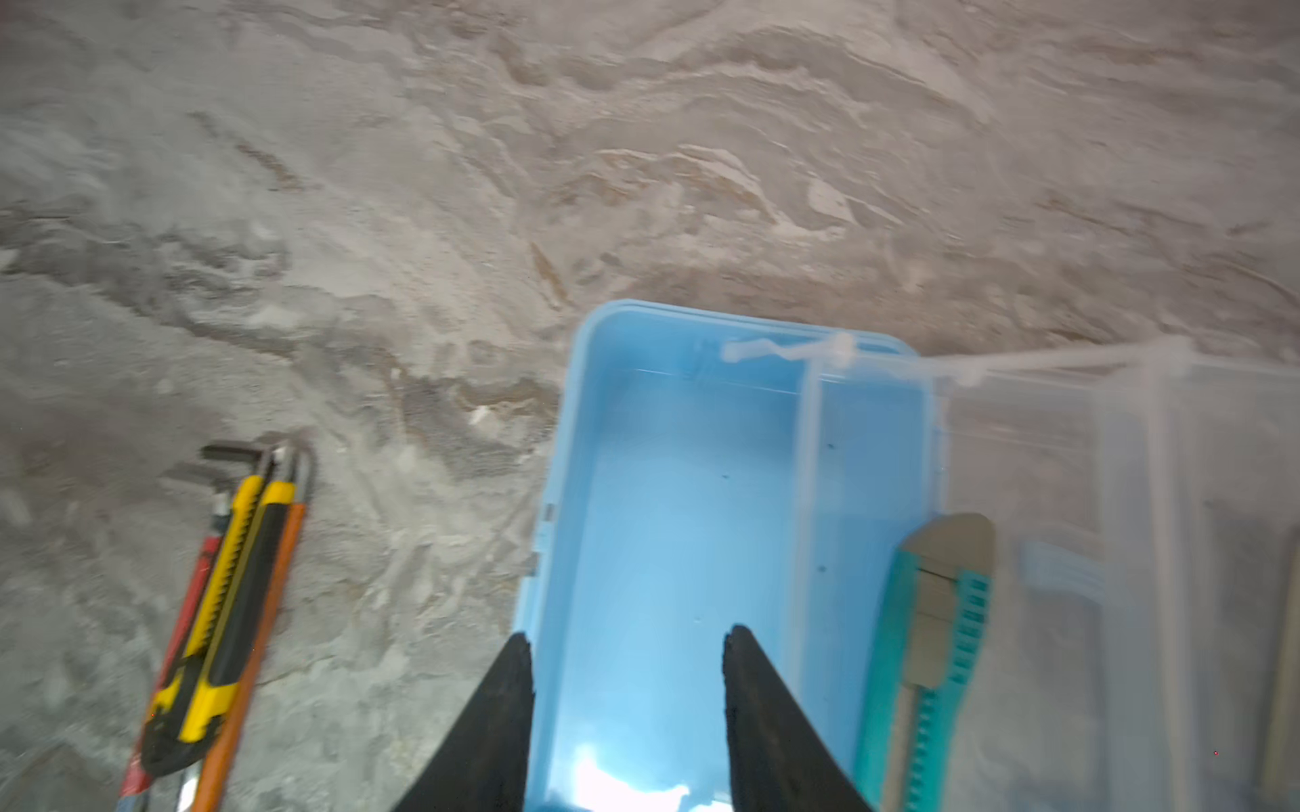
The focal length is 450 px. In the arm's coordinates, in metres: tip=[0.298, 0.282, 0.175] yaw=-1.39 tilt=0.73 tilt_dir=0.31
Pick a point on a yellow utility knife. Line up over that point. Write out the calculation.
Yellow utility knife: at (225, 618)
Where the gripper would land: (647, 574)
Error right in the image ≈ -0.224 m
Error up in the image ≈ -0.021 m
Image right, in the arm's axes = (cos(yaw), sin(yaw)) = (cos(-1.39), sin(-1.39)) = (0.180, -0.984)
Image up, in the arm's axes = (-sin(yaw), cos(yaw)) = (0.984, 0.180)
Move = error right * image right + error up * image up = -0.224 * (0.180, -0.984) + (-0.021) * (0.984, 0.180) = (-0.061, 0.217) m
New position = tip + move = (0.298, 0.282) + (-0.061, 0.217) = (0.237, 0.499) m
Distance to move = sqrt((-0.061)^2 + 0.217^2) = 0.225 m
Lined up before the move (within 0.02 m)? 0.225 >= 0.02, so no
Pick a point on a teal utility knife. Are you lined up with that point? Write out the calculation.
Teal utility knife: at (928, 653)
Where the gripper would land: (647, 574)
Error right in the image ≈ 0.100 m
Error up in the image ≈ -0.015 m
Image right, in the arm's axes = (cos(yaw), sin(yaw)) = (cos(-1.39), sin(-1.39)) = (0.180, -0.984)
Image up, in the arm's axes = (-sin(yaw), cos(yaw)) = (0.984, 0.180)
Move = error right * image right + error up * image up = 0.100 * (0.180, -0.984) + (-0.015) * (0.984, 0.180) = (0.003, -0.101) m
New position = tip + move = (0.298, 0.282) + (0.003, -0.101) = (0.301, 0.181) m
Distance to move = sqrt(0.003^2 + (-0.101)^2) = 0.101 m
Lined up (within 0.02 m)? 0.101 >= 0.02, so no
